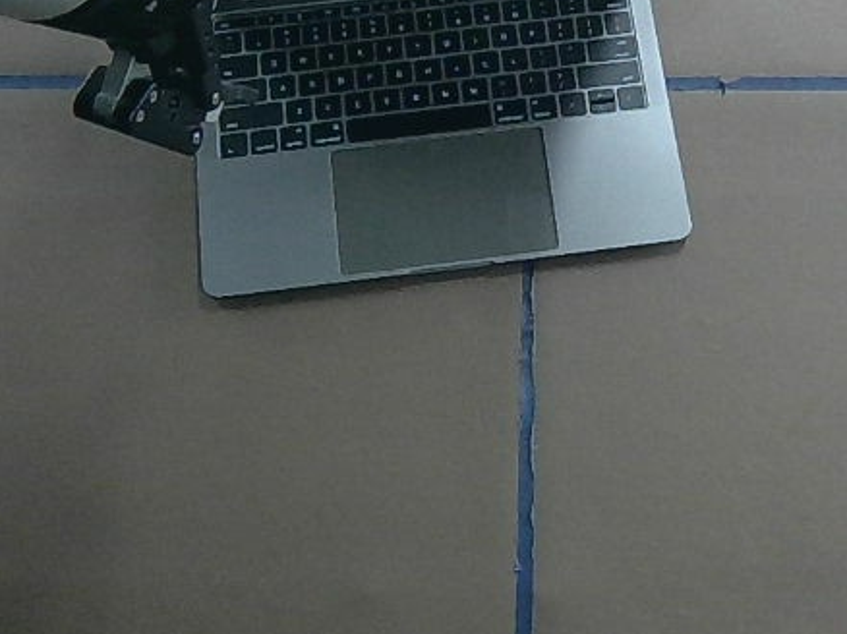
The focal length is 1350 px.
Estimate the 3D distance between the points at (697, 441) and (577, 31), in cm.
28.3
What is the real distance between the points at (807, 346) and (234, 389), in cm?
35.1
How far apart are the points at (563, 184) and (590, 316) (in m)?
0.087
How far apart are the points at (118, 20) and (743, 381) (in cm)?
46.5
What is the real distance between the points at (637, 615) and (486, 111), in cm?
33.1
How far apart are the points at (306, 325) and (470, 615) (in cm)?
20.4
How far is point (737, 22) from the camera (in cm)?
91.6
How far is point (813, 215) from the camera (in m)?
0.865
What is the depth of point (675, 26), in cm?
91.4
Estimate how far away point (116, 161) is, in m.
0.878
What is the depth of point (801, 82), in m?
0.899
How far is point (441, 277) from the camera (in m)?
0.850
